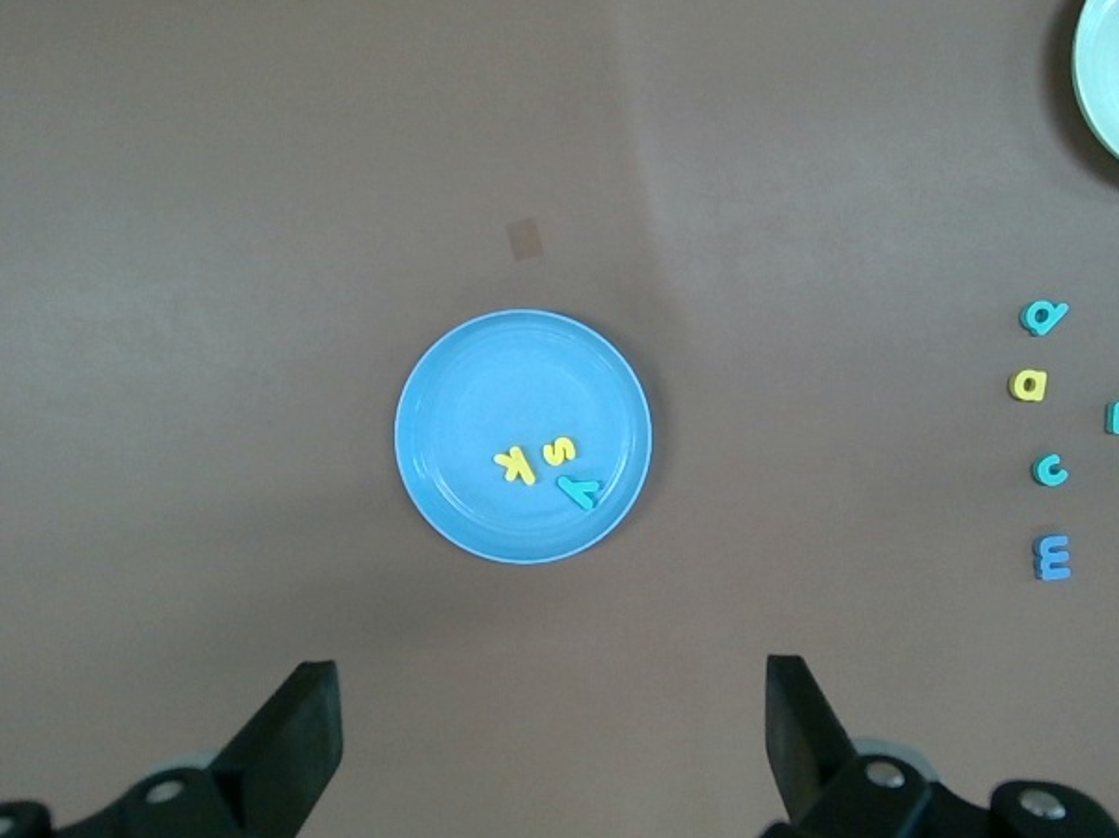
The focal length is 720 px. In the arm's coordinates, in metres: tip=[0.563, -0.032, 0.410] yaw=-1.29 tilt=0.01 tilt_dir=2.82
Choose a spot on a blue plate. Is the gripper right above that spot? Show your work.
Blue plate: at (527, 380)
Where the gripper would land: (592, 428)
Gap right in the picture ≈ -0.049 m
Gap up in the picture ≈ 0.038 m
Picture right, in the arm's axes = (cos(yaw), sin(yaw)) = (cos(-1.29), sin(-1.29)) = (0.277, -0.961)
Picture up, in the arm's axes = (-sin(yaw), cos(yaw)) = (0.961, 0.277)
Move = gap right × picture right + gap up × picture up = -0.049 × (0.277, -0.961) + 0.038 × (0.961, 0.277) = (0.023, 0.058) m
New position = tip + move = (0.563, -0.032) + (0.023, 0.058) = (0.586, 0.026) m
Length of the move = √(0.023² + 0.058²) = 0.062 m
Lined up (within 0.02 m)? 0.062 ≥ 0.02, so no
